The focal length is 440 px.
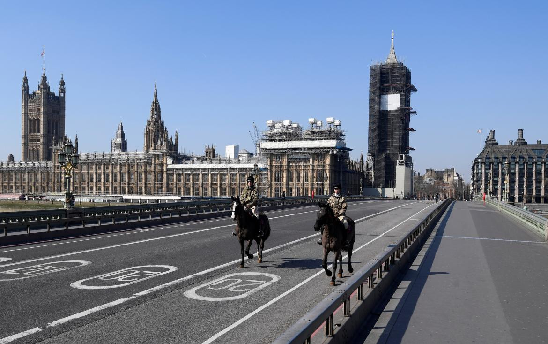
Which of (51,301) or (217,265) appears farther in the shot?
(217,265)

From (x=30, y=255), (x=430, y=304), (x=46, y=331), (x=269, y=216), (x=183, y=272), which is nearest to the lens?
(x=46, y=331)

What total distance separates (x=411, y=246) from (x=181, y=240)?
33.3ft

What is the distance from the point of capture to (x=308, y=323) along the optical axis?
5.76 meters

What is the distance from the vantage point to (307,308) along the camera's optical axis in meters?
9.23

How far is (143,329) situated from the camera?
782 cm

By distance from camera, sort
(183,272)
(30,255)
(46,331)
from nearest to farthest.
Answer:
(46,331), (183,272), (30,255)

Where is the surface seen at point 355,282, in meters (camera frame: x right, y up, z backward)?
(1.52, -2.07, -8.30)

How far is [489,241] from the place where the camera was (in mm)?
20562

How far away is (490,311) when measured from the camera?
29.6ft

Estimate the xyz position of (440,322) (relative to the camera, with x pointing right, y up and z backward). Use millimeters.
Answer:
(3107, -2806, -8250)

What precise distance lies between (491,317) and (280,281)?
5.16 m

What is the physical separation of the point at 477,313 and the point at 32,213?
22656mm

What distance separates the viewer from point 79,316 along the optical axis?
8.55 m

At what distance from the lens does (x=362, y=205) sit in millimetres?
57750

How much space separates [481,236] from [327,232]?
1500 centimetres

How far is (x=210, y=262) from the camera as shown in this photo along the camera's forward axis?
1438 centimetres

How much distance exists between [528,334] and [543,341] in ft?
1.10

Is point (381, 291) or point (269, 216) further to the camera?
point (269, 216)

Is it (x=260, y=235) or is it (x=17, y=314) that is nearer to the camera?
(x=17, y=314)

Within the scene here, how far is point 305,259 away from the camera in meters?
15.3

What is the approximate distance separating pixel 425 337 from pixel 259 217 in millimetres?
7235

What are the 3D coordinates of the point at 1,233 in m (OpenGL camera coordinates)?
(-12.48, -2.79, -20.27)
